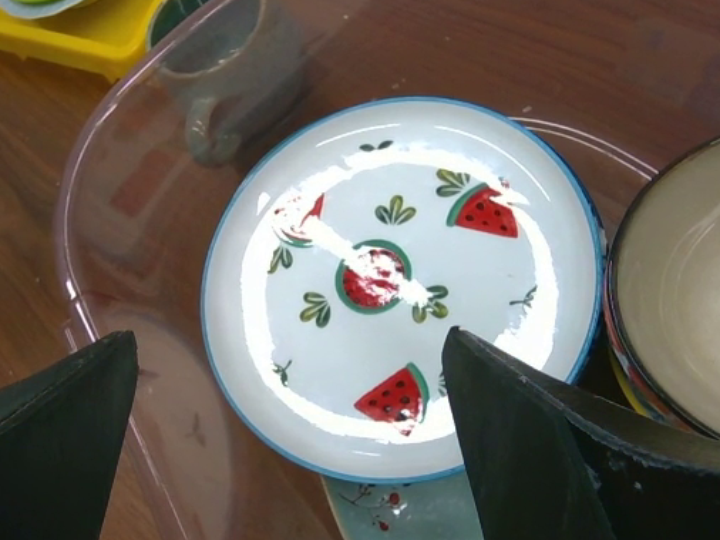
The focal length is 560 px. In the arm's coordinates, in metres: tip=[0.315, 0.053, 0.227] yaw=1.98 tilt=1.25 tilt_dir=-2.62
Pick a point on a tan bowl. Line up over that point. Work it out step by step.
Tan bowl: at (672, 265)
Where the gripper would land: (379, 407)
Error right in the image ≈ 0.127 m
Error up in the image ≈ 0.047 m
Image right, in the arm's axes = (cos(yaw), sin(yaw)) = (cos(1.98), sin(1.98)) = (-0.398, 0.917)
Image up, in the arm's axes = (-sin(yaw), cos(yaw)) = (-0.917, -0.398)
Move = error right * image right + error up * image up = 0.127 * (-0.398, 0.917) + 0.047 * (-0.917, -0.398) = (-0.094, 0.098) m
New position = tip + move = (0.315, 0.053) + (-0.094, 0.098) = (0.221, 0.151) m
Distance to move = sqrt((-0.094)^2 + 0.098^2) = 0.136 m
Lined up to begin with (within 0.02 m)? 0.136 >= 0.02, so no
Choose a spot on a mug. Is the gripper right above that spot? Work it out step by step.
Mug: at (232, 73)
Where the gripper would land: (379, 407)
Error right in the image ≈ -0.063 m
Error up in the image ≈ 0.174 m
Image right, in the arm's axes = (cos(yaw), sin(yaw)) = (cos(1.98), sin(1.98)) = (-0.398, 0.917)
Image up, in the arm's axes = (-sin(yaw), cos(yaw)) = (-0.917, -0.398)
Move = error right * image right + error up * image up = -0.063 * (-0.398, 0.917) + 0.174 * (-0.917, -0.398) = (-0.134, -0.127) m
New position = tip + move = (0.315, 0.053) + (-0.134, -0.127) = (0.181, -0.074) m
Distance to move = sqrt((-0.134)^2 + (-0.127)^2) = 0.185 m
Lined up (within 0.02 m)? 0.185 >= 0.02, so no
